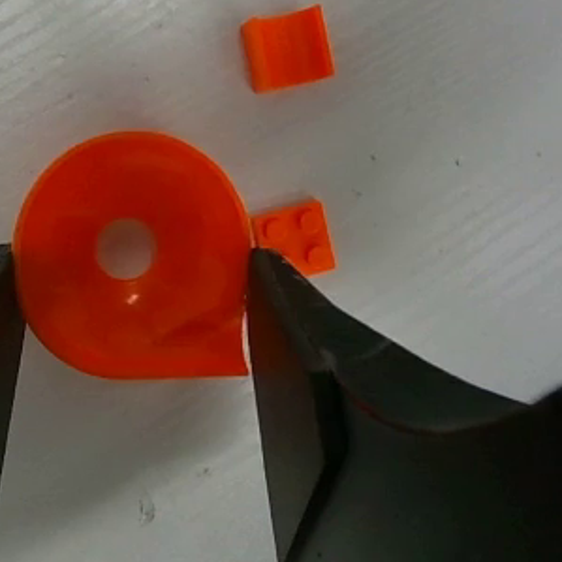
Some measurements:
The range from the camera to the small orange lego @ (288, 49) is 16.0 centimetres.
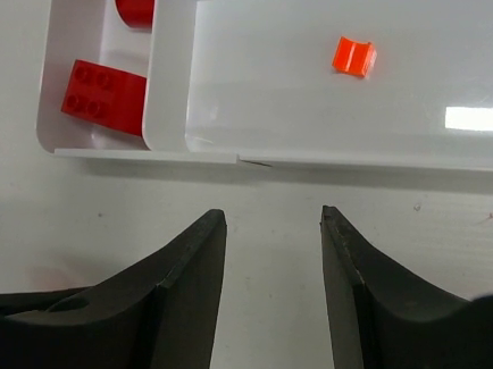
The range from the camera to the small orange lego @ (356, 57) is 22.4 centimetres.
